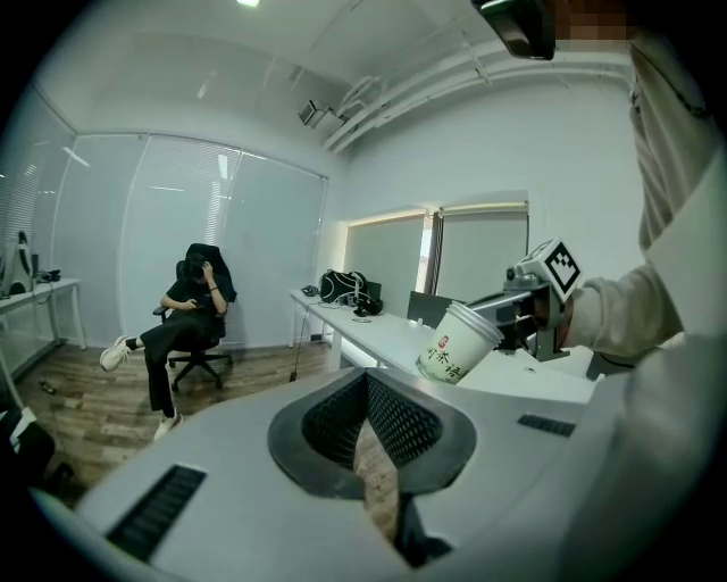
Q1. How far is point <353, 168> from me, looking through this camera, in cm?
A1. ~216.7 cm

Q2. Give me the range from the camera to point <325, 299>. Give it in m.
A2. ~1.671 m

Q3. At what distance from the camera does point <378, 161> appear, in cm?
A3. ~180.1 cm

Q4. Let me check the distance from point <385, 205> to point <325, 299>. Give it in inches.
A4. ~46.3 in

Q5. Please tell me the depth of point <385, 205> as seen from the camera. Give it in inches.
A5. ~67.5 in

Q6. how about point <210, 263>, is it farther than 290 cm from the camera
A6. no

